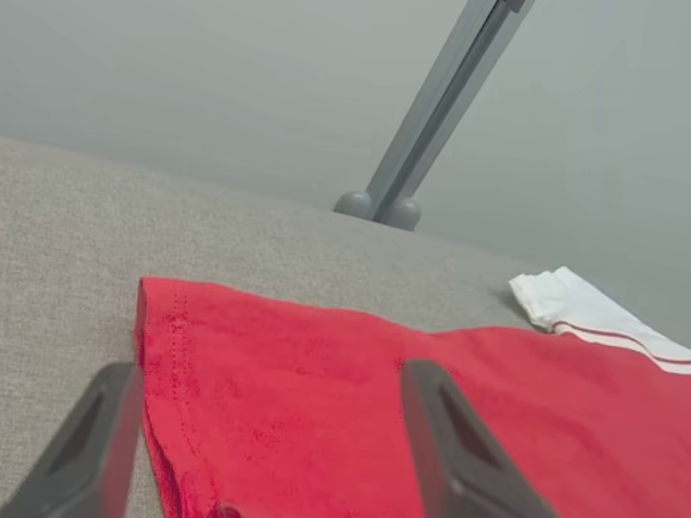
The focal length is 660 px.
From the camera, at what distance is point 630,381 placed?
1.307 ft

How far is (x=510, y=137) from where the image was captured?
80.2 centimetres

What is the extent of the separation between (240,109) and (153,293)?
462 mm

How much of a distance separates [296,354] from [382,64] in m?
0.475

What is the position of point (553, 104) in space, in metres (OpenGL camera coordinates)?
(0.234, 0.173, -0.782)

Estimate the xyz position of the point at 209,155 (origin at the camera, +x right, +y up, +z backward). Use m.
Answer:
(-0.146, 0.111, -0.712)

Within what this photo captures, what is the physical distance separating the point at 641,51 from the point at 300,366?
25.25 inches

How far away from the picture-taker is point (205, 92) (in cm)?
66.5

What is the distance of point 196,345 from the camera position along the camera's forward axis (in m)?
0.264

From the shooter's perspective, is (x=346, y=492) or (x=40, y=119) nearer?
(x=346, y=492)

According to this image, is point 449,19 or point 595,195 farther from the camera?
point 595,195

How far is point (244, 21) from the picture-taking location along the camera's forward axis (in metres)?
0.629

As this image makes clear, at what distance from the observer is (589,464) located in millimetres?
319

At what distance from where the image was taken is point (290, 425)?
264mm

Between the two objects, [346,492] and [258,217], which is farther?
[258,217]

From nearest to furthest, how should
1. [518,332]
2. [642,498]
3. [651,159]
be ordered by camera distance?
[642,498] < [518,332] < [651,159]

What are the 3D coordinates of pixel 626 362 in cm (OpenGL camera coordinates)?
(16.6, -6.3, -40.6)

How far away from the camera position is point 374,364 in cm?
31.0

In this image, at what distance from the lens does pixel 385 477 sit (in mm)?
268

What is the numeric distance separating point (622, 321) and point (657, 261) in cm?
60.5

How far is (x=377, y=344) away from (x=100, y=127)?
0.467m

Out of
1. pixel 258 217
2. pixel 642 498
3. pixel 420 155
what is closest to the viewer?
pixel 642 498

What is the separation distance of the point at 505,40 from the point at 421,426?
68.6 centimetres
